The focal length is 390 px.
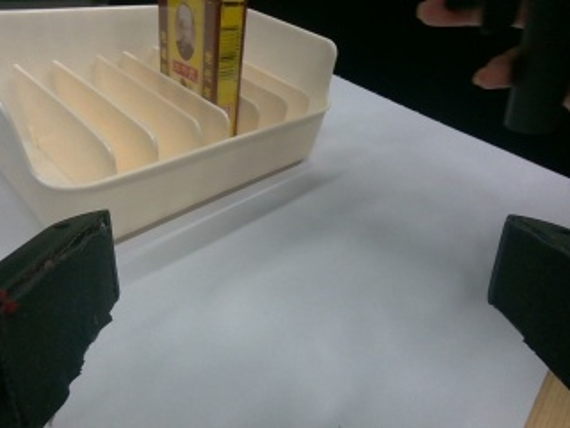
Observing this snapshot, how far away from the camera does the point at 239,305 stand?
8.07 inches

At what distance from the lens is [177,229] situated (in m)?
0.242

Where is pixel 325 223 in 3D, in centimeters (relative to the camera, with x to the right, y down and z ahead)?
(2.8, 0.7, 27.3)

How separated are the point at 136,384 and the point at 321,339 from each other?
90 mm

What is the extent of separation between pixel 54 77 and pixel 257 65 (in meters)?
0.166

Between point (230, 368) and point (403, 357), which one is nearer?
point (230, 368)

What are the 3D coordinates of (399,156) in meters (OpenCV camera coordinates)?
(0.109, -0.055, 0.375)

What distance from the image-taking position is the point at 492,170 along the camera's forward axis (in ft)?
1.264

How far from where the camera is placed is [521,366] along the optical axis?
0.209m

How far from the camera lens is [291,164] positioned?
0.326m

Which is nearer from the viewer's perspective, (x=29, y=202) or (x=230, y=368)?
(x=230, y=368)

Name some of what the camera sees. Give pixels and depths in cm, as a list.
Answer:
- tray (157, 179): 20.9 cm
- box (200, 45): 23.1 cm

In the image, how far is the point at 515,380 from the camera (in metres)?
0.201

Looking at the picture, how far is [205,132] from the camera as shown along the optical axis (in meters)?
0.246

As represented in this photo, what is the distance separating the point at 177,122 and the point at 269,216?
0.087 meters

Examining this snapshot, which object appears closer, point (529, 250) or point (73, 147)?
point (529, 250)

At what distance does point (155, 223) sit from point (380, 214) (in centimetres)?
16.1

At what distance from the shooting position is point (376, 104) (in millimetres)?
472
